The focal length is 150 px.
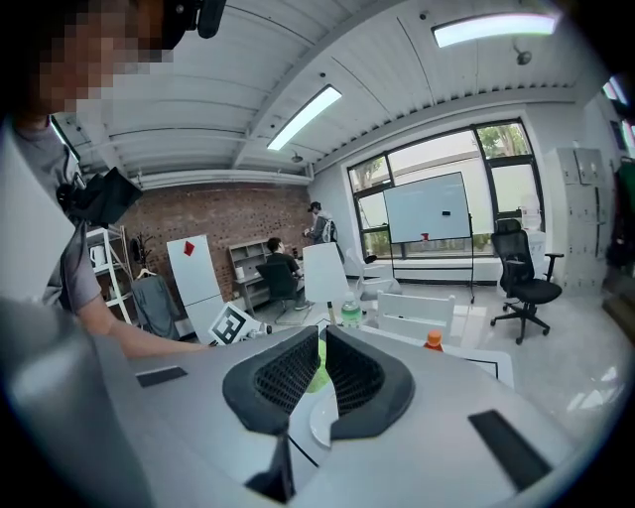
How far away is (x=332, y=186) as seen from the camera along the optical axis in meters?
3.327

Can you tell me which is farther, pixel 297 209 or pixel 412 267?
pixel 297 209

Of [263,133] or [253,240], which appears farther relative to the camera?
[253,240]

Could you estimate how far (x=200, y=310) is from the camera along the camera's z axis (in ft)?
5.344

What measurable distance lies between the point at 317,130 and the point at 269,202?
68.83 inches

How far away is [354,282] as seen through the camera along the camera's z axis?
3.401 metres

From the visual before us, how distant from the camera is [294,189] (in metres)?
3.575

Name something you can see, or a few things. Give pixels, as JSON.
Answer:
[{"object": "dish", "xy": [320, 424]}, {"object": "vegetable", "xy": [316, 379]}]

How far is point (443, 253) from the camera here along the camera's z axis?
2.310 metres

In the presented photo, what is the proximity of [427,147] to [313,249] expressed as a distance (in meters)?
3.145

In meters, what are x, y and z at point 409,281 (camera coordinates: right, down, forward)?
(1.681, 0.504, 2.511)

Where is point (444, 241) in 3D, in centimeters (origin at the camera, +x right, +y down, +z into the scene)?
(229.9, -22.9, 224.8)

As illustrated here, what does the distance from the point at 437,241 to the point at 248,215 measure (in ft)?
11.955

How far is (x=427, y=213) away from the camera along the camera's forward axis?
6.051 feet

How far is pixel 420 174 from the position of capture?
2264 mm

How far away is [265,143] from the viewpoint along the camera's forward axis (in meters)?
2.104

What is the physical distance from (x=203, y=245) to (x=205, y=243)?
3.8 cm

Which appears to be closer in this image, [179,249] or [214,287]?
[179,249]
